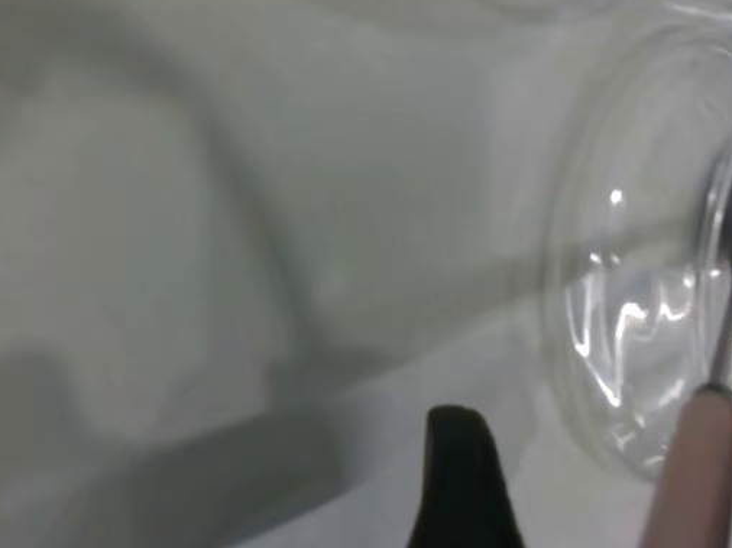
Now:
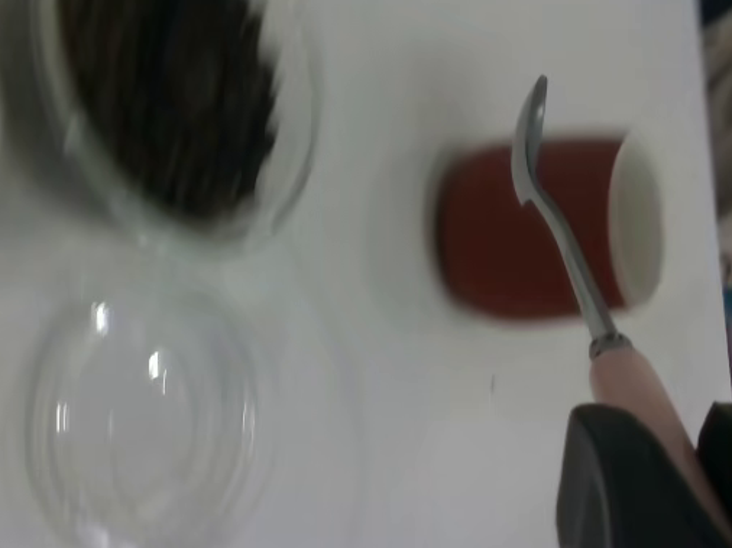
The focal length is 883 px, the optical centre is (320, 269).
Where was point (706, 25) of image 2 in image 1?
out of view
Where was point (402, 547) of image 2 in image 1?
out of view
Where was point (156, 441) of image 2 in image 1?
[665, 288]
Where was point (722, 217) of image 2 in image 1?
out of view
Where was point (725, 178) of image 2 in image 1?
out of view
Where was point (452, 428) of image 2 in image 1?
out of view
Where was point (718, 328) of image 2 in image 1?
out of view
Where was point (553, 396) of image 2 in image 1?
out of view
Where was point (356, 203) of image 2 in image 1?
out of view
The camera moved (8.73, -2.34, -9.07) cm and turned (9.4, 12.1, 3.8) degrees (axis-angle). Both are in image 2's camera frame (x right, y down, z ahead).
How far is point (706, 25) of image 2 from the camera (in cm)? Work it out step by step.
Match in image 1: out of view, so can't triangulate
Depth by eye ≈ 109.9 cm
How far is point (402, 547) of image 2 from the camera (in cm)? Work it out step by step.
Match in image 1: out of view, so can't triangulate
Depth by eye ≈ 39.9 cm
